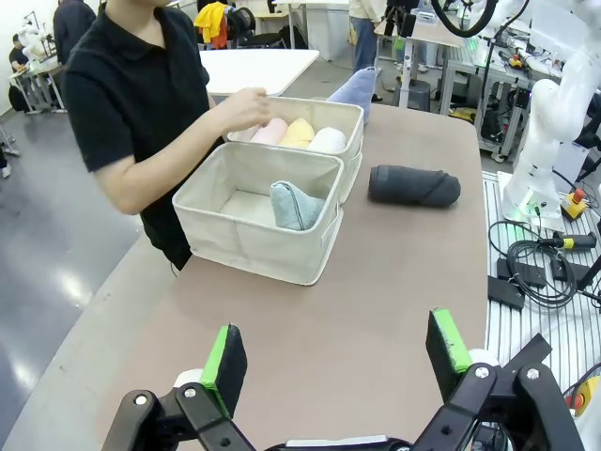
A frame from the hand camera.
range offset the surface at 216,256 behind the surface at 201,421 = 562 millimetres
viewer distance to the surface at 72,208 = 2001 millimetres
distance camera to the surface at 440,239 = 752 millimetres
